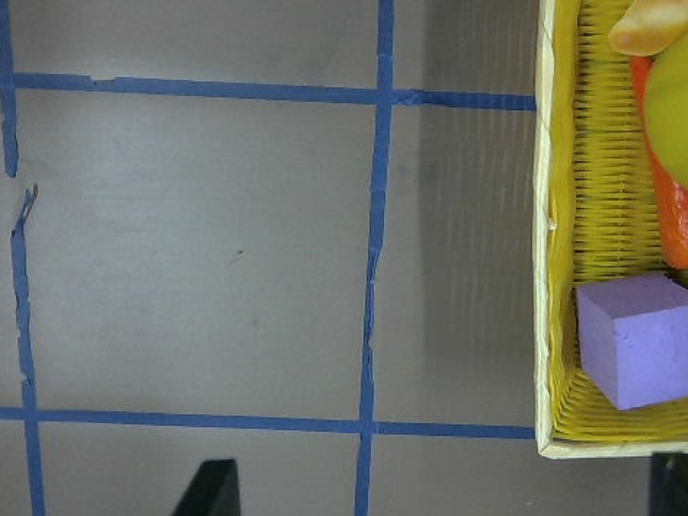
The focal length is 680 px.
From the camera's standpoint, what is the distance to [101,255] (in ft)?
1.561

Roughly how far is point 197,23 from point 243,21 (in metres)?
0.030

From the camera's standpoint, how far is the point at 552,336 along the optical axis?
40.0 centimetres

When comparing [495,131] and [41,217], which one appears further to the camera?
[41,217]

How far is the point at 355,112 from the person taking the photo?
437 mm

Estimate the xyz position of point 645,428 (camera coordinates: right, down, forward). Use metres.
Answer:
(0.188, 0.107, 0.415)

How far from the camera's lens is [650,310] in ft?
1.276

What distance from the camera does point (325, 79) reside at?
0.432m

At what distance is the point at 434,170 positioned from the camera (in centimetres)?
44.4

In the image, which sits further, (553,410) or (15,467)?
(15,467)

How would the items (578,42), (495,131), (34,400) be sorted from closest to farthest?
(578,42)
(495,131)
(34,400)

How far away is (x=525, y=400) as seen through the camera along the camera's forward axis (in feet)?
1.596

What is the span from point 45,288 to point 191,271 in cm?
10.3

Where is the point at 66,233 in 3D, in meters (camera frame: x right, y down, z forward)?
(-0.189, -0.017, 0.473)

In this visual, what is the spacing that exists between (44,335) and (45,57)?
0.632 feet

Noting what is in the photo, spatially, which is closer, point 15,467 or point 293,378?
point 293,378

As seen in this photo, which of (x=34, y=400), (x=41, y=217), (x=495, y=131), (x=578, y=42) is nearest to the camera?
(x=578, y=42)

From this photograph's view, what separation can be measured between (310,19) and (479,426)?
12.11 inches

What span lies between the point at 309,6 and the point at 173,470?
347 millimetres

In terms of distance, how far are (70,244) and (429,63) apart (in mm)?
272

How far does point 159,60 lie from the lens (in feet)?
1.430

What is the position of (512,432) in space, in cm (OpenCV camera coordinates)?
(12.4, 12.8, 49.4)

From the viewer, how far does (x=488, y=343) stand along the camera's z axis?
1.562 ft
